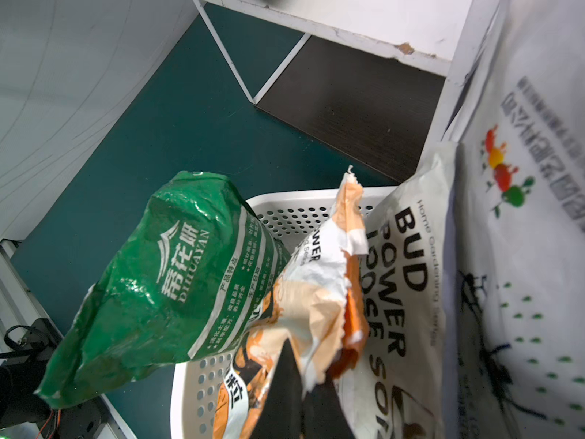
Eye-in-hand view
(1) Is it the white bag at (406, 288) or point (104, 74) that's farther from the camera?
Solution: point (104, 74)
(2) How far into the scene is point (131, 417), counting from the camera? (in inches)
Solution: 12.1
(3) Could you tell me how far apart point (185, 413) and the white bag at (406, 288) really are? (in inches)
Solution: 8.5
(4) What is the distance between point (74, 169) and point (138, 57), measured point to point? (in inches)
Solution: 10.2
